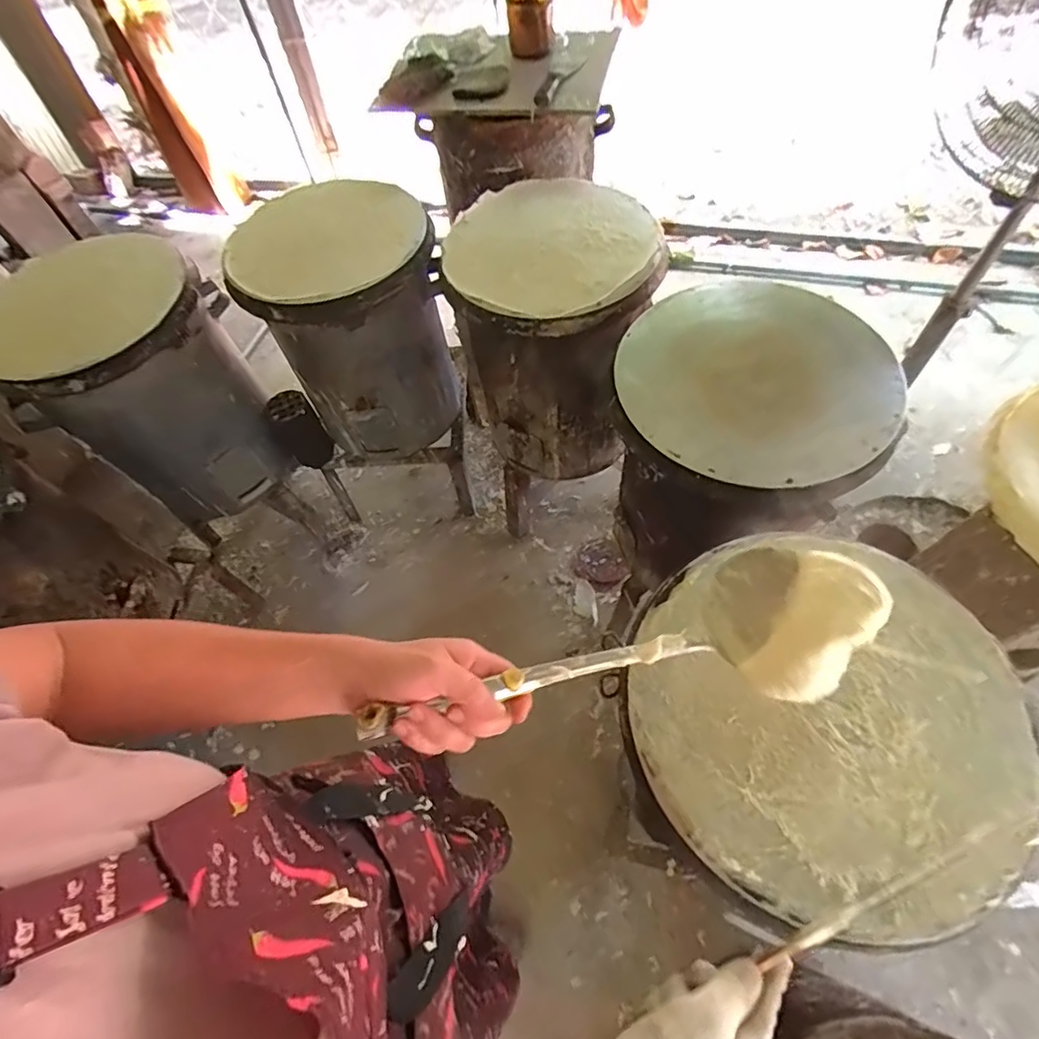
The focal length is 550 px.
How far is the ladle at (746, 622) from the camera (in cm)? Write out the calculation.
Edges: (359, 713), (845, 672)
Actual size: about 36.0 cm
Size in the image = sqrt((845 - 359)^2 + (713 - 672)^2) = 488 px
Distance from the camera = focal length * actual size / size in the image = 550 * 36.0 / 488 = 40.6 cm
